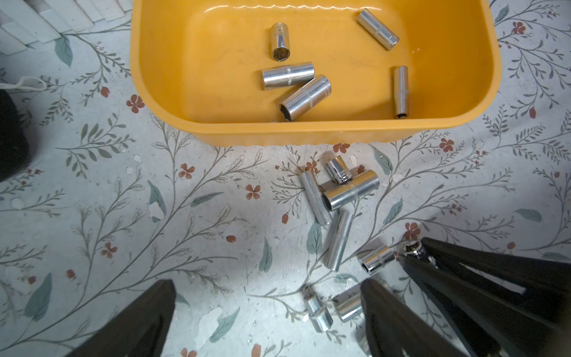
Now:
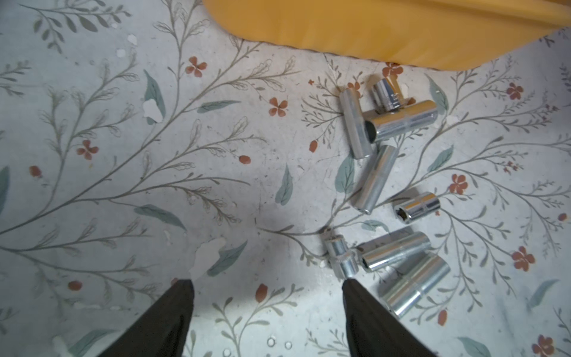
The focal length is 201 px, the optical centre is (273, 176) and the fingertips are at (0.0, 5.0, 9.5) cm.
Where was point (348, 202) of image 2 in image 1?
[320, 261]
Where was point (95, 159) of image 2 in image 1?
[115, 257]
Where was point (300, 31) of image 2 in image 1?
[260, 139]
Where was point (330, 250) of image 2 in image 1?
[309, 306]
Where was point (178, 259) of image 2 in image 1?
[185, 331]
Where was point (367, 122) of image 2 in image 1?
[323, 195]
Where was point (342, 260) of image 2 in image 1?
[318, 316]
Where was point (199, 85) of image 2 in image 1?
[190, 185]
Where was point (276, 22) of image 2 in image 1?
[241, 138]
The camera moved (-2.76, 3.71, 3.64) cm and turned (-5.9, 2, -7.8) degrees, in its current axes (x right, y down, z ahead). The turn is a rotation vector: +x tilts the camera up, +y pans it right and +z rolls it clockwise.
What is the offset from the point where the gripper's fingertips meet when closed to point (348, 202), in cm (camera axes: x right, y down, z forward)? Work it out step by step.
Match in image 1: (320, 261)
Lens distortion: small
Without the rotation = (320, 261) rotated by (5.9, -2, 7.8) degrees = (301, 242)
Disparity in x = 301 - 348 = -47 px
Pixels from centre = 301 - 273 = 28 px
Depth = (focal length × move right - pixels from centre × move ahead) / disparity = (201 × (-2.76) - 28 × 3.64) / (-47) = (-554.76 - 101.92) / (-47) = -656.68 / (-47) = 14.0 cm
Right of the camera = (x - centre x) × depth / focal length = (348 - 273) × 14.0 / 201 = 5.2 cm
Down from the camera = (y - centre y) × depth / focal length = (202 - 176) × 14.0 / 201 = 1.8 cm
From the fingertips = (right, down, depth) - fingertips = (5.2, 1.8, 14.0) - (0.0, 5.0, 9.5) = (5.2, -3.2, 4.5) cm
Between the fingers? no
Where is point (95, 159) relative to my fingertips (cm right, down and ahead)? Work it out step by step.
Match in image 1: (115, 257)
Lens distortion: small, but non-square pixels can throw off triangulation
Estimated depth ≈ 12.8 cm
Right of the camera = (x - centre x) × depth / focal length = (95 - 273) × 12.8 / 201 = -11.3 cm
Down from the camera = (y - centre y) × depth / focal length = (159 - 176) × 12.8 / 201 = -1.1 cm
From the fingertips = (right, down, depth) - fingertips = (-11.3, -1.1, 12.8) - (0.0, 5.0, 9.5) = (-11.3, -6.1, 3.3) cm
Between the fingers? no
